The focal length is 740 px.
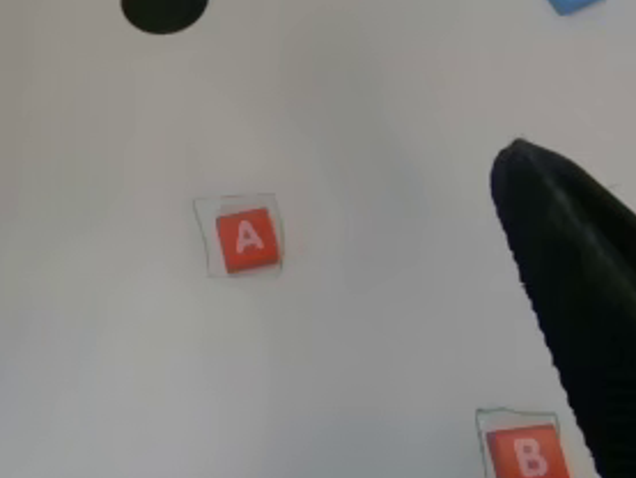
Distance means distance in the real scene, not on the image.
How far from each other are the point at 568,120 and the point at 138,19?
267mm

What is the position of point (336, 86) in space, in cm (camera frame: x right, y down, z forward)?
(1.0, -9.4, 46.2)

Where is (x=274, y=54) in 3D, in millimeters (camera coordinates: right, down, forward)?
(-28, -116, 466)

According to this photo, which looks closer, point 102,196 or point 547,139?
point 102,196

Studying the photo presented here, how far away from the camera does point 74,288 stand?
0.409 m

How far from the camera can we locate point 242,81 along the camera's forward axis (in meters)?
0.459

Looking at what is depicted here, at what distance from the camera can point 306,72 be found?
0.464 m

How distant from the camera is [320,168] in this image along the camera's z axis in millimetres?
446

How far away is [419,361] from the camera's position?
0.418 metres

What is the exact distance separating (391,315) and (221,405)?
104 mm

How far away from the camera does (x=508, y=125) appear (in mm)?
464

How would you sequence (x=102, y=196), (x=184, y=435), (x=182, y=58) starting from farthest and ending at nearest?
(x=182, y=58) > (x=102, y=196) > (x=184, y=435)

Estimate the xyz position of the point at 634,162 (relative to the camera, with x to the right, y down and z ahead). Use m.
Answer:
(0.174, -0.045, 0.463)

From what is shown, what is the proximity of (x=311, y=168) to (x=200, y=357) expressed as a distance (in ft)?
0.418

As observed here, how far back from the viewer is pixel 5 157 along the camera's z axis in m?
0.430

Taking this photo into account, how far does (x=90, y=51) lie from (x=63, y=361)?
19.9 centimetres

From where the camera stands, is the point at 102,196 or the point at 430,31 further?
the point at 430,31

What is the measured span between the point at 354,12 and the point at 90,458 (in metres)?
0.311

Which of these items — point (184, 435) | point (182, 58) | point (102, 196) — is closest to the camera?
point (184, 435)

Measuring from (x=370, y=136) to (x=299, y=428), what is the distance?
17.3 cm

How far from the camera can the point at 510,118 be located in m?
0.465

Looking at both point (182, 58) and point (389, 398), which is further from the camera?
point (182, 58)

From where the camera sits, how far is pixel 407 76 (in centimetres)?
46.8
